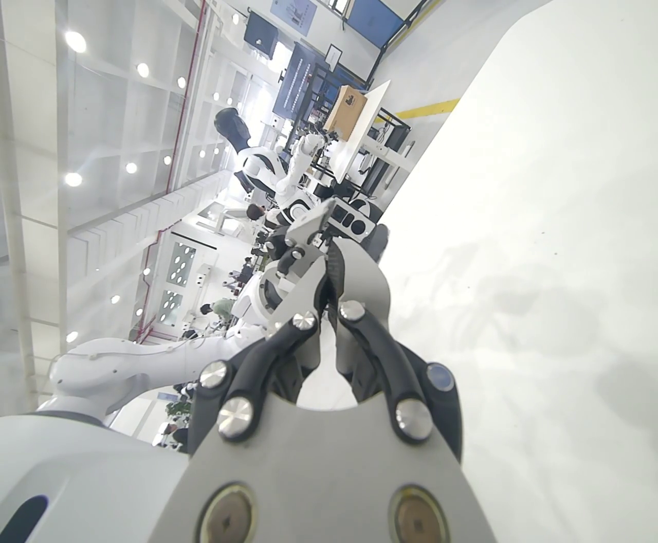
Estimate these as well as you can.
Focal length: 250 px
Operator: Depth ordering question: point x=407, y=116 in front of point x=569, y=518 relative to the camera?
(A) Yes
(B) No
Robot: (B)
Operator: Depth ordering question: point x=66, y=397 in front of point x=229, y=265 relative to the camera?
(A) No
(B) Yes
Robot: (B)
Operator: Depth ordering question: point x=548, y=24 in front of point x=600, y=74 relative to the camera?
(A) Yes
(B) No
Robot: (B)
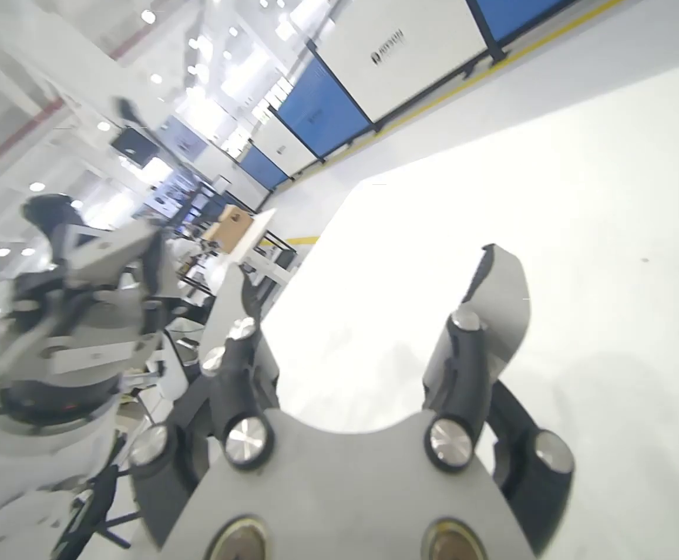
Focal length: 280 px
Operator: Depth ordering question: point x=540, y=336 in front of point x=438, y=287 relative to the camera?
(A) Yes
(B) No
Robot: (A)
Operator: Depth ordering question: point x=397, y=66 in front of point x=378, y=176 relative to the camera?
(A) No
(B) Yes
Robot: (A)
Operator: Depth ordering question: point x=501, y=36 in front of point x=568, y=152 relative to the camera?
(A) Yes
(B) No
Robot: (B)
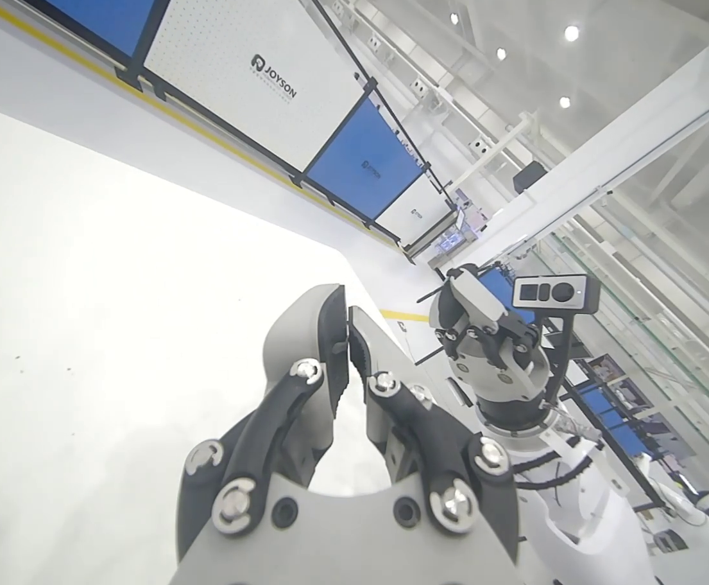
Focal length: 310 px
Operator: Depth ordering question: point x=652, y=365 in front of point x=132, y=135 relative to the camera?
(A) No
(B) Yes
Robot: (A)
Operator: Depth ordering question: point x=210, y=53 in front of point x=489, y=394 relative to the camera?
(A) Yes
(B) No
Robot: (B)
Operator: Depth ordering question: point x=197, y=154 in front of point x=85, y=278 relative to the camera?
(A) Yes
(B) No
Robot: (B)
